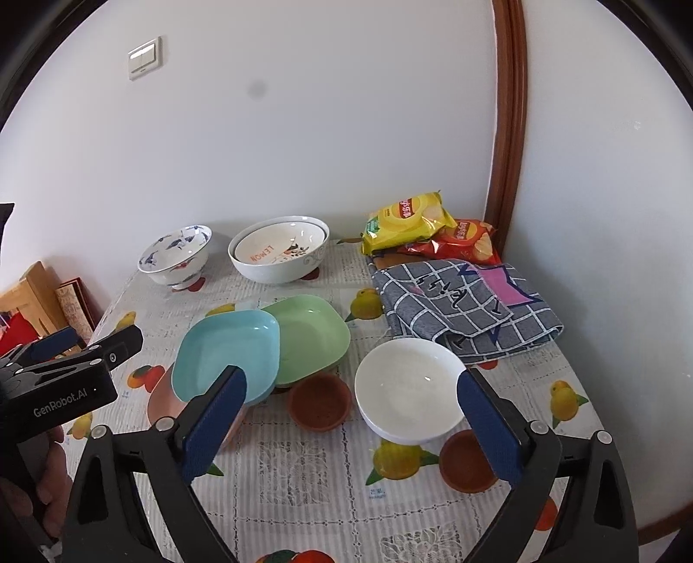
Work out whether pixel (459, 309) or the fruit-print table @ (302, 472) is the more distant one.
Answer: Pixel (459, 309).
what depth is the white bowl @ (407, 385) at
Answer: Approximately 12 in.
Report the depth value at pixel (523, 409).
Answer: Approximately 11 in.
Which is at a greater distance from the camera, pixel (369, 189) or pixel (487, 262)?
Answer: Pixel (369, 189).
How far off is pixel (545, 444) from whoever took this picture?
Answer: Approximately 2 in.
